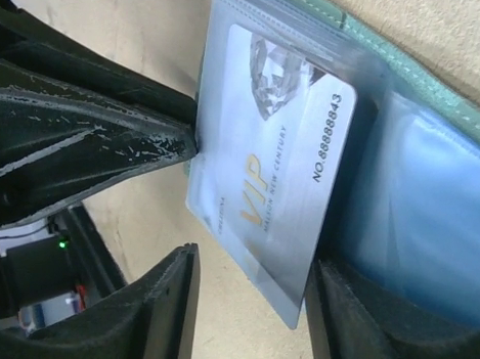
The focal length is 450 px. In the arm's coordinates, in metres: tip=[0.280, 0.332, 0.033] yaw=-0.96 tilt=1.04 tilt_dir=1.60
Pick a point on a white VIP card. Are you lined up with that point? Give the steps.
White VIP card: pixel (276, 104)
Where the gripper would land, going straight down: (266, 259)
Gap right in the picture ≈ 0.009 m
Gap up in the picture ≈ 0.053 m
Picture right, in the arm's axes = (cos(yaw), sin(yaw)) = (cos(-0.96), sin(-0.96)) = (0.574, -0.819)
Picture up, in the arm's axes = (-sin(yaw), cos(yaw)) = (0.819, 0.574)
Move = gap right × picture right + gap up × picture up = 0.009 × (0.574, -0.819) + 0.053 × (0.819, 0.574) = (0.049, 0.023) m
Target = tip + move = (0.280, 0.332) + (0.049, 0.023) = (0.329, 0.355) m
Length of the move = √(0.049² + 0.023²) = 0.054 m
Lined up (within 0.02 m)? 0.054 ≥ 0.02, so no
